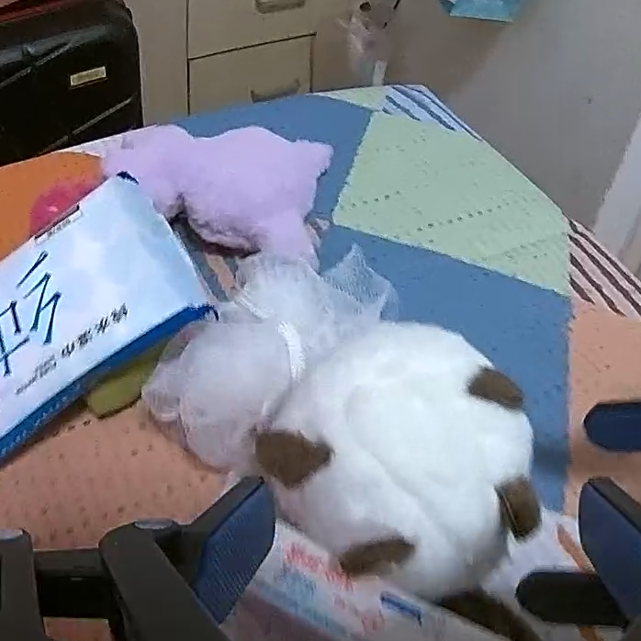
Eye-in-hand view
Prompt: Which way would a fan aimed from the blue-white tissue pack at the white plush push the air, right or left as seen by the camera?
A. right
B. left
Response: A

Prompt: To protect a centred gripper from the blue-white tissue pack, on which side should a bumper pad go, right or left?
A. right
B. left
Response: B

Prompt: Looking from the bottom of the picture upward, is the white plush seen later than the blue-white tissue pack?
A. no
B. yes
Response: A

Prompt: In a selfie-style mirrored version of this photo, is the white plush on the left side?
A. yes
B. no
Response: A

